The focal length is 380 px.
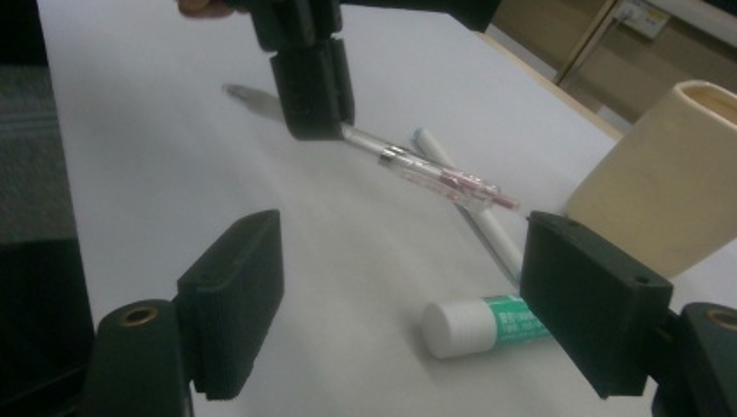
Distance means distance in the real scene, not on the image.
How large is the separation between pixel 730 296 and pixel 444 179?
0.907 feet

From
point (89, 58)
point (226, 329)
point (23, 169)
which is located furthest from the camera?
point (23, 169)

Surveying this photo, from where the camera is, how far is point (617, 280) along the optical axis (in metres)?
0.07

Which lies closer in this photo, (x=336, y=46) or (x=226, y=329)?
(x=226, y=329)

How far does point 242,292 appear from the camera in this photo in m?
0.07

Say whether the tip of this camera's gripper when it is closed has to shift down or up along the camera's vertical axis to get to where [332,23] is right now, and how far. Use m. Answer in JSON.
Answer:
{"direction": "up", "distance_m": 0.089}

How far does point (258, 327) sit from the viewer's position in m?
0.08

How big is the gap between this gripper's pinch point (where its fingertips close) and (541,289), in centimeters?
4.2

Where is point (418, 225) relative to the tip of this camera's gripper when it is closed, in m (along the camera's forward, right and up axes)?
(0.130, 0.023, -0.004)

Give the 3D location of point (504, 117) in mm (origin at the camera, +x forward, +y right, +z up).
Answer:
(390, 142, 94)

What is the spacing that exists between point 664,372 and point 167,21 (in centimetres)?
38.9

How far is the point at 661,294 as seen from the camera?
0.215 ft

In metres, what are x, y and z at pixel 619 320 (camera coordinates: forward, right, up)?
(0.069, 0.046, -0.021)

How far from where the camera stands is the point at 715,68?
1226 millimetres

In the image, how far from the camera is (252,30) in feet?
1.17

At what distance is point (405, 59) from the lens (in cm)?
41.4

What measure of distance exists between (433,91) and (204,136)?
233 millimetres

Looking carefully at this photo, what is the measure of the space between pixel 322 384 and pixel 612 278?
0.13 metres

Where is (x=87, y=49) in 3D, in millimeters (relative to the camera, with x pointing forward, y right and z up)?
(265, -198, 113)

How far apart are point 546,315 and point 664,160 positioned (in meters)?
0.20

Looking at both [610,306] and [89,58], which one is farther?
[89,58]

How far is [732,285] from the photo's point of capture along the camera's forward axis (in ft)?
0.98

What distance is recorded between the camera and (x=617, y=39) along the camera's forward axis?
1.40 metres

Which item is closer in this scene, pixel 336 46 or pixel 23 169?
pixel 336 46

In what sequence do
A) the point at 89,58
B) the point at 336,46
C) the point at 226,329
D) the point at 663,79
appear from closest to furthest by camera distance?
the point at 226,329
the point at 336,46
the point at 89,58
the point at 663,79

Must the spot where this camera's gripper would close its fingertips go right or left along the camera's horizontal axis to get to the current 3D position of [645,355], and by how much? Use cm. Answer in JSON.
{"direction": "right", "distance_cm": 4.2}

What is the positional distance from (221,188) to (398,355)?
0.13 m
